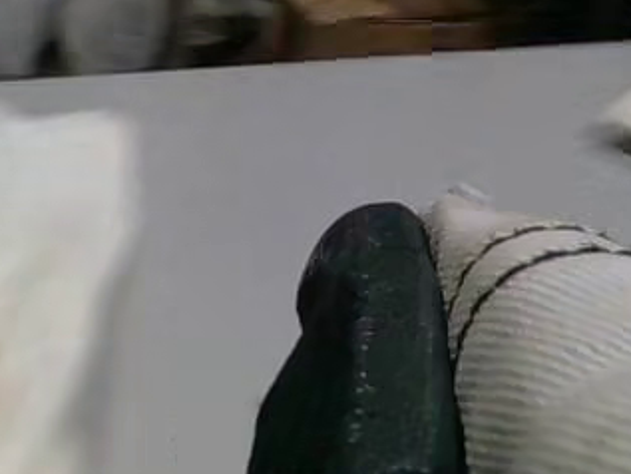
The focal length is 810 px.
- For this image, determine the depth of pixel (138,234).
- about 48.1 centimetres
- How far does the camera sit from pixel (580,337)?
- about 6.2 centimetres
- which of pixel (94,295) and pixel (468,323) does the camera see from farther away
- pixel (94,295)
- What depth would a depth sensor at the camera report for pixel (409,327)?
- about 6.6 centimetres
